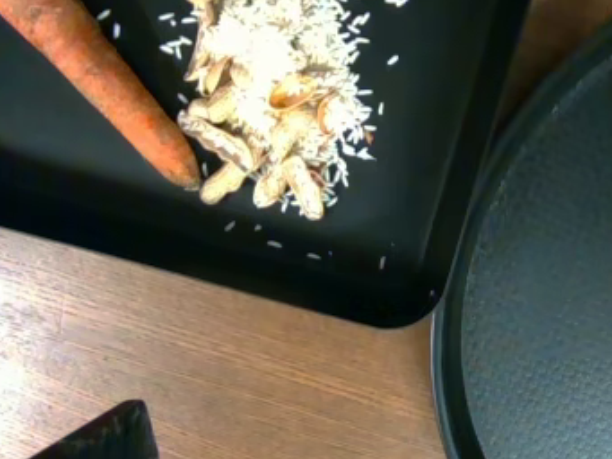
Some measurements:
1. From the camera, how far is the carrot at (81, 65) in mm? A rough figure will do. Answer in JSON.
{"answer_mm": 263}
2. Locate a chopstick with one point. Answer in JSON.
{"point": null}
